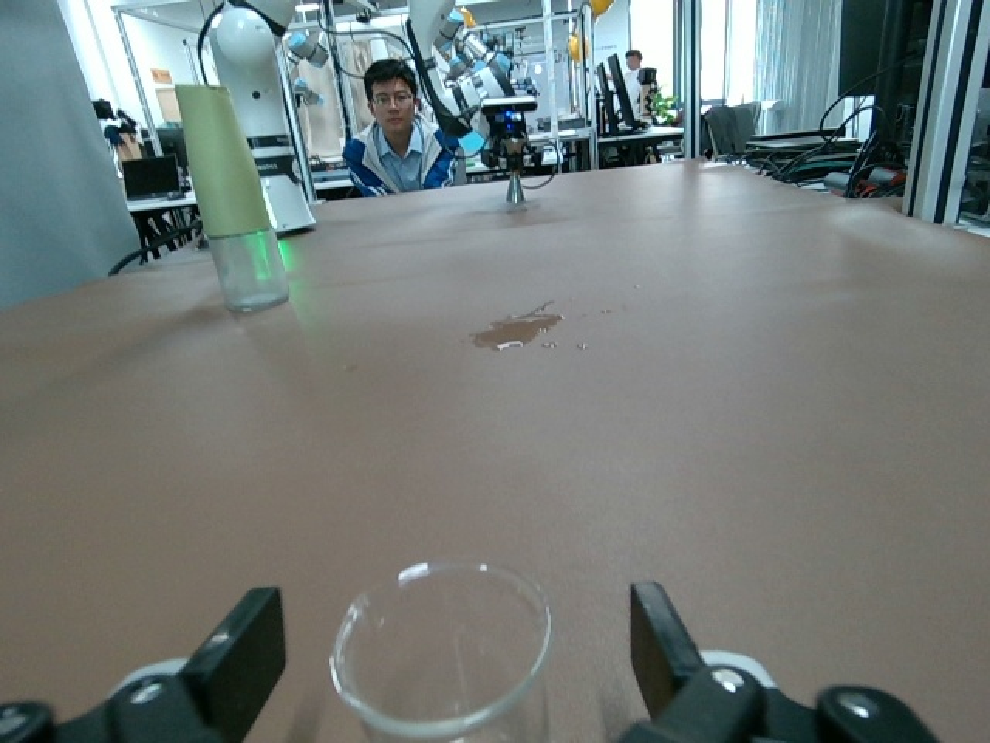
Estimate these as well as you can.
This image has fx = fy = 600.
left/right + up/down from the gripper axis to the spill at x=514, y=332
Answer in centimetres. Shift 3 cm right and 6 cm up.
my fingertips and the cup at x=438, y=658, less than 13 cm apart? yes
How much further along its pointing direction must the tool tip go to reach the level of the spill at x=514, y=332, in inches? Estimated 14 in.
